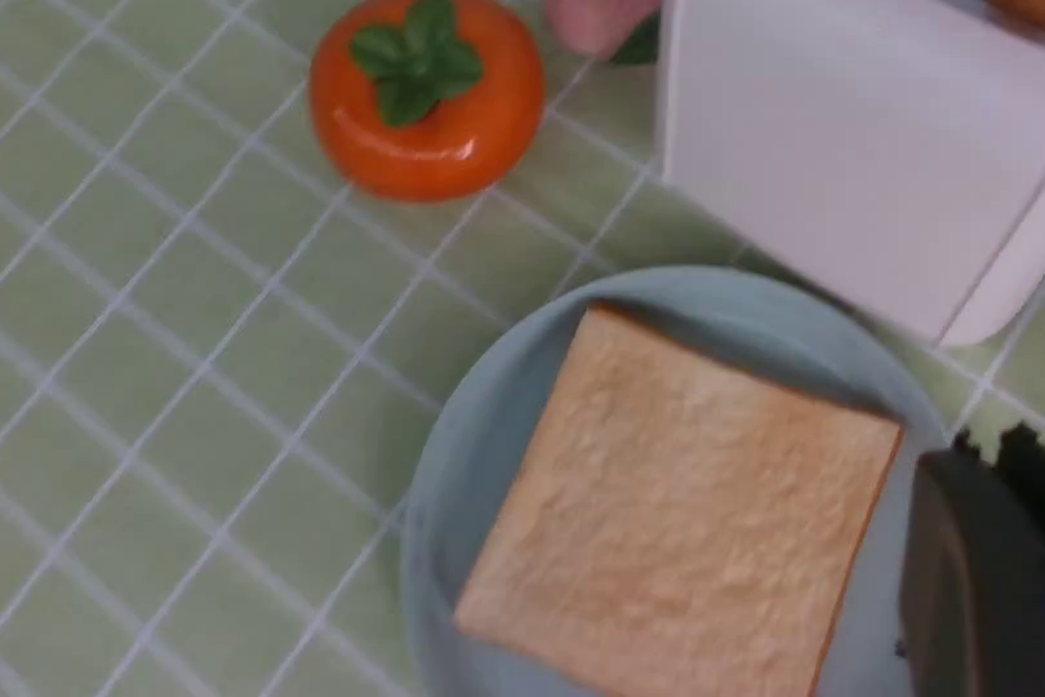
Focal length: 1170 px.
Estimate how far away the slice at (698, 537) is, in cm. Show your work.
Actual size ~ 11.0 cm
Edges: (521, 467), (841, 594)
Size in the image = sqrt((841 - 521)**2 + (594 - 467)**2) = 344 px
Depth = focal length * actual size / size in the image = 1170 * 11.0 / 344 = 37.4 cm
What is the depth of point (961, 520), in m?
0.096
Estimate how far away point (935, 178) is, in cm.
31.1
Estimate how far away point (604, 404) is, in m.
0.400
